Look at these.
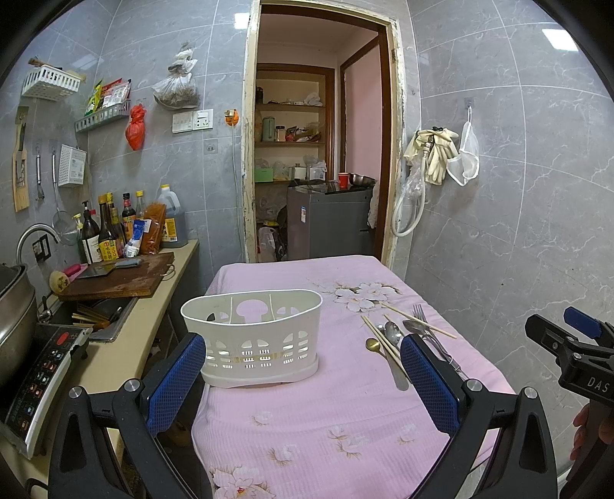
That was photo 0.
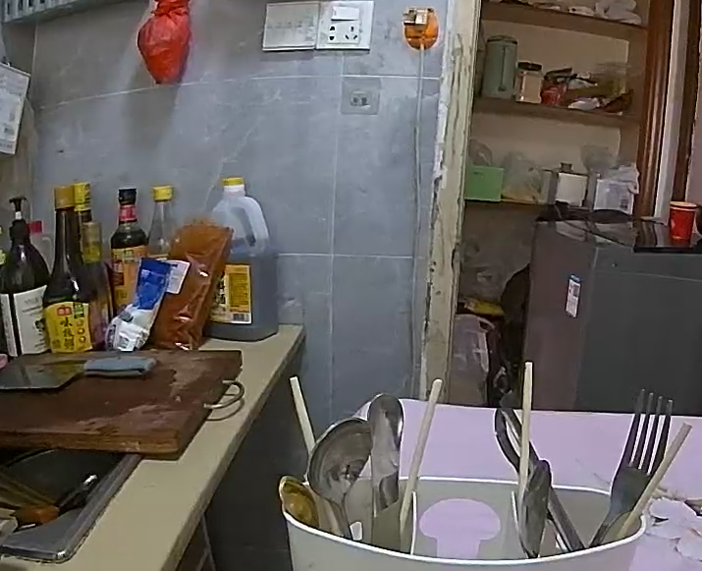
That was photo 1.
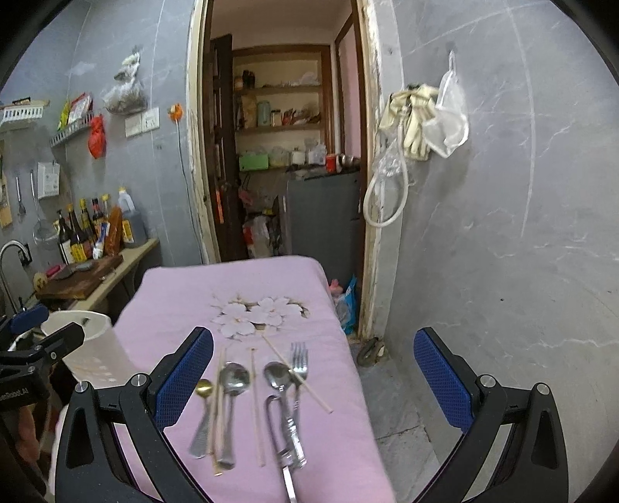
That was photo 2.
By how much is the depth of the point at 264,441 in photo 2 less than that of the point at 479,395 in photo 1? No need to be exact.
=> 169 centimetres.
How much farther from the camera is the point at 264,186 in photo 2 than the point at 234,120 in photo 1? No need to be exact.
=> 107 centimetres.
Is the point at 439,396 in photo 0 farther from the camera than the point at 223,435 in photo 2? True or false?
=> False.
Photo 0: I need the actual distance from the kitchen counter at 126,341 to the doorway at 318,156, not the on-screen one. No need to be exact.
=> 229 centimetres.
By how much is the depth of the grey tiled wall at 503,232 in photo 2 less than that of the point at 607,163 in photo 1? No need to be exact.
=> 170 centimetres.
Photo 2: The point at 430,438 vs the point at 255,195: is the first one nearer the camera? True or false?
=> True.
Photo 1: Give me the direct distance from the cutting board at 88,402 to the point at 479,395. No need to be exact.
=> 148 centimetres.
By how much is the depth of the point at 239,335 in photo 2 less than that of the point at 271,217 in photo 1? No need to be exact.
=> 60 centimetres.
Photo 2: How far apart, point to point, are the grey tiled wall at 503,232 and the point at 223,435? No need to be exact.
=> 66 centimetres.
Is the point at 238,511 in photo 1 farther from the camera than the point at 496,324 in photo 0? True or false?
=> True.
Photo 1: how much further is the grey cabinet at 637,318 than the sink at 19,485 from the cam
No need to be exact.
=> 74 centimetres.
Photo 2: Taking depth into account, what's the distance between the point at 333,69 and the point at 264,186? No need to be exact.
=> 125 centimetres.
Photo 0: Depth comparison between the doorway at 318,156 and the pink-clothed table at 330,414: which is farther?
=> The doorway.
